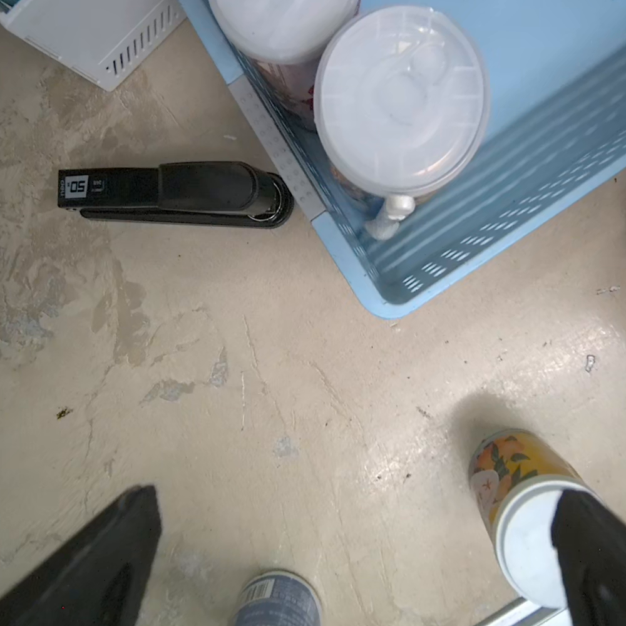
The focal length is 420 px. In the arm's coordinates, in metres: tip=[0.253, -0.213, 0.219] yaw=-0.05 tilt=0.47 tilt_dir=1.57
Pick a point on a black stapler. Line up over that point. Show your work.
Black stapler: at (174, 194)
Spot straight below the gripper: (369, 348)
Gap right in the image ≈ -0.113 m
Gap up in the image ≈ 0.094 m
Image right, in the arm's axes = (cos(yaw), sin(yaw)) = (cos(-0.05), sin(-0.05)) = (0.999, -0.050)
Image up, in the arm's axes = (-sin(yaw), cos(yaw)) = (0.050, 0.999)
Move = gap right × image right + gap up × image up = -0.113 × (0.999, -0.050) + 0.094 × (0.050, 0.999) = (-0.108, 0.100) m
New position = tip + move = (0.253, -0.213) + (-0.108, 0.100) = (0.145, -0.113) m
Length of the move = √((-0.108)² + 0.100²) = 0.147 m
Lined up before moving (within 0.02 m)? 0.147 ≥ 0.02, so no
